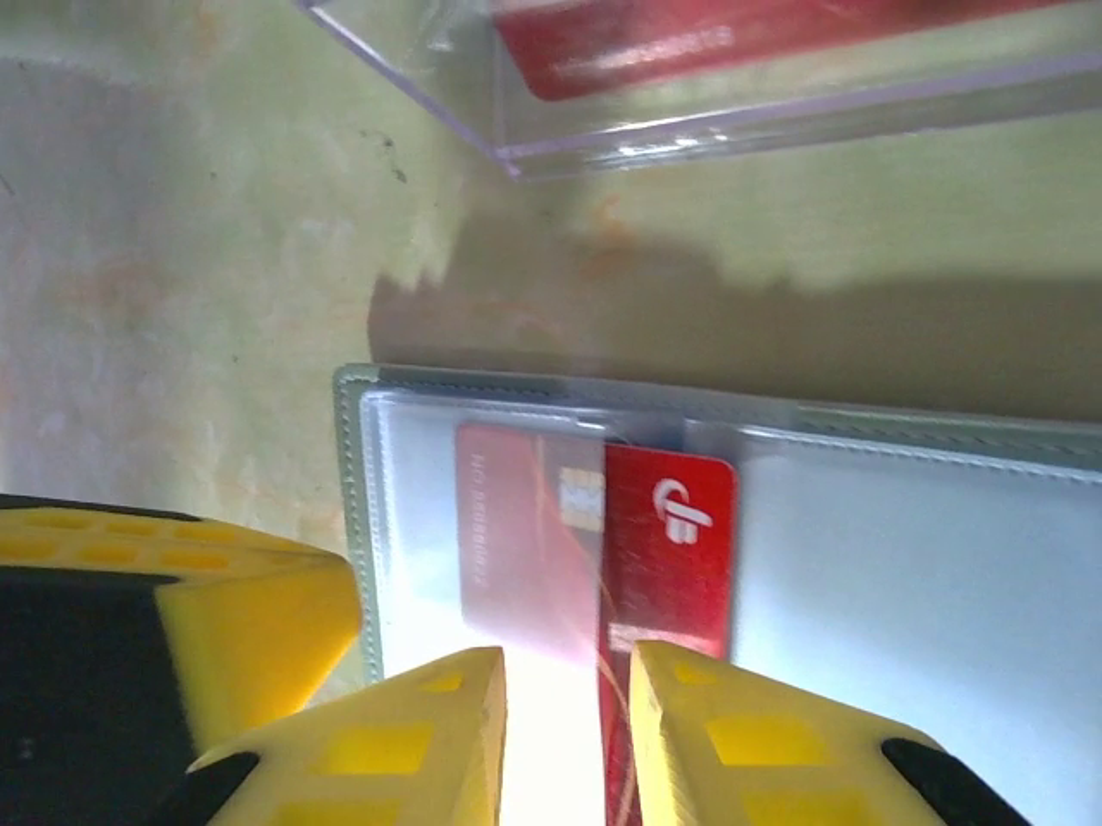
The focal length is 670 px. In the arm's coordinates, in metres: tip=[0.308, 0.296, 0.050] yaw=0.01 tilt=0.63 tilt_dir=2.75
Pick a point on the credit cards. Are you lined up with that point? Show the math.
Credit cards: pixel (670, 548)
Where the gripper would land if it went straight down: (652, 601)
Gap right in the picture ≈ 0.003 m
Gap up in the picture ≈ 0.010 m
Picture right, in the arm's axes = (cos(yaw), sin(yaw)) = (cos(0.01), sin(0.01)) = (1.000, 0.010)
Picture up, in the arm's axes = (-sin(yaw), cos(yaw)) = (-0.010, 1.000)
Move = gap right · picture right + gap up · picture up = 0.003 · (1.000, 0.010) + 0.010 · (-0.010, 1.000) = (0.003, 0.010) m
Target = tip + move = (0.308, 0.296) + (0.003, 0.010) = (0.311, 0.306) m
Distance to move = √(0.003² + 0.010²) = 0.010 m
Lined up (within 0.02 m)? 0.010 < 0.02, so yes
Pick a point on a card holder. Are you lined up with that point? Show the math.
Card holder: pixel (913, 570)
Where the gripper would land if it went straight down: (652, 601)
Gap right in the picture ≈ 0.038 m
Gap up in the picture ≈ 0.013 m
Picture right, in the arm's axes = (cos(yaw), sin(yaw)) = (cos(0.01), sin(0.01)) = (1.000, 0.010)
Picture up, in the arm's axes = (-sin(yaw), cos(yaw)) = (-0.010, 1.000)
Move = gap right · picture right + gap up · picture up = 0.038 · (1.000, 0.010) + 0.013 · (-0.010, 1.000) = (0.038, 0.013) m
Target = tip + move = (0.308, 0.296) + (0.038, 0.013) = (0.346, 0.309) m
Distance to move = √(0.038² + 0.013²) = 0.040 m
Lined up (within 0.02 m)? 0.040 ≥ 0.02, so no
